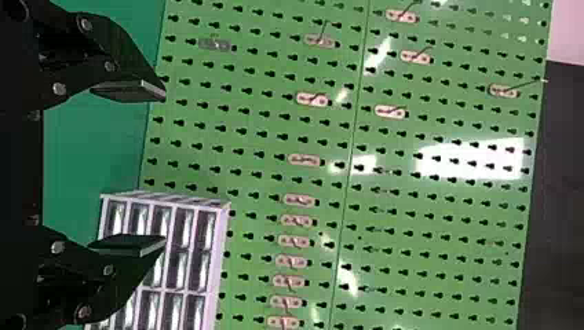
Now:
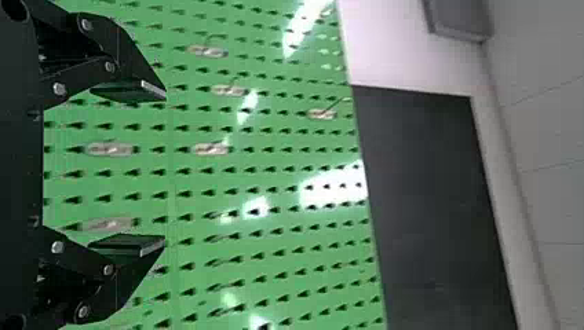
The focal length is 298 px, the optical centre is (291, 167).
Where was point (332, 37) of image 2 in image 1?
[539, 4]
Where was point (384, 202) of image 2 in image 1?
[547, 194]
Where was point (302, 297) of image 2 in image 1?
[441, 259]
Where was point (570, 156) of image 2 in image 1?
out of view
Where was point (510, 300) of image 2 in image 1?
out of view
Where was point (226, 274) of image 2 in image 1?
[382, 221]
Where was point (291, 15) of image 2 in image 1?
out of view
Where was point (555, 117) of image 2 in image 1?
out of view
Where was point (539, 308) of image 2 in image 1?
out of view
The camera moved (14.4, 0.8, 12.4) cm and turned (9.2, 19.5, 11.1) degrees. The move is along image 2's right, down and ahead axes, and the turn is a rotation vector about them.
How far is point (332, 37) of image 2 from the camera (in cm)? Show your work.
Same point in image 1: (539, 4)
Lens distortion: small
Without the rotation = (539, 4) rotated by (-9.2, -19.5, -11.1) degrees = (369, 57)
Shift in x = 369 - 332 = 37 px
Pixels from centre = 369 - 291 = 78 px
Depth = (focal length × move right - pixels from centre × move ahead) / shift = (298 × 14.4 - 78 × 12.4) / 37 = (4291.2 - 967.2) / 37 = 3324 / 37 = 89.8 cm
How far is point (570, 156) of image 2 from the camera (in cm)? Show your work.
Same point in image 1: out of view, so can't triangulate
Depth ≈ 107.8 cm
